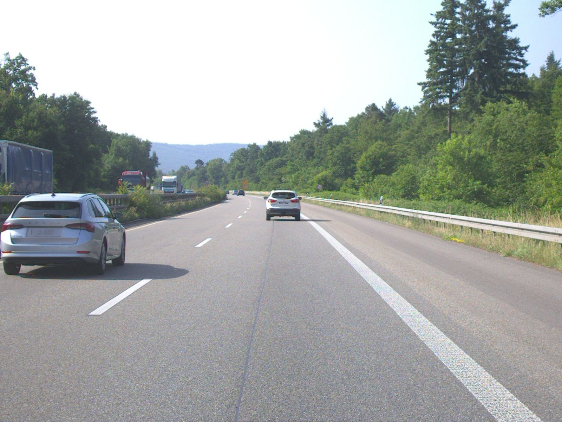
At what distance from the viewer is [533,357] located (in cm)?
1142

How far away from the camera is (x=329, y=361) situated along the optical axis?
36.1 feet

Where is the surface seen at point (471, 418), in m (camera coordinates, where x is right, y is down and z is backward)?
(1.31, 1.41, -8.24)

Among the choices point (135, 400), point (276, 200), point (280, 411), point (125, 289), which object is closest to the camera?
point (280, 411)

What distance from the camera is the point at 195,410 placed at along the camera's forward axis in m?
8.45

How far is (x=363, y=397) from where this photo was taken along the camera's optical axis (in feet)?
30.0

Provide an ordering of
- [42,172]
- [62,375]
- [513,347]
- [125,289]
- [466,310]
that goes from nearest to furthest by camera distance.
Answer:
[62,375], [513,347], [466,310], [125,289], [42,172]

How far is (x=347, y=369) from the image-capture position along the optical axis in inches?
411

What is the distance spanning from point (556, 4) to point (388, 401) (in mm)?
30251

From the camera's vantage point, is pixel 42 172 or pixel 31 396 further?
pixel 42 172

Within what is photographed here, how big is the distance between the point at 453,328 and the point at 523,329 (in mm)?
797

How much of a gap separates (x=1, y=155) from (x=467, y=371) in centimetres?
5464

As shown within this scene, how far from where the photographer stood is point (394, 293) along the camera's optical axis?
18497 mm

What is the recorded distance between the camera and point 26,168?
65.6 meters

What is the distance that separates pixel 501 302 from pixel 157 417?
982cm

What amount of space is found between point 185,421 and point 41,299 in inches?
362

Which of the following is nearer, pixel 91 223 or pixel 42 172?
pixel 91 223

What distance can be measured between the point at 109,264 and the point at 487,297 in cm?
681

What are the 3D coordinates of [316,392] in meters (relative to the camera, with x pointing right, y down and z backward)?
(0.28, 1.39, -9.29)

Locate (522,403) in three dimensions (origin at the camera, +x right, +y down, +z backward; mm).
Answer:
(1804, 1422, -8954)

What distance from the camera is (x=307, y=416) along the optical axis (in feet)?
26.9

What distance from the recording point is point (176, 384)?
9619 mm

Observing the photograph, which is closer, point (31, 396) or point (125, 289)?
point (31, 396)
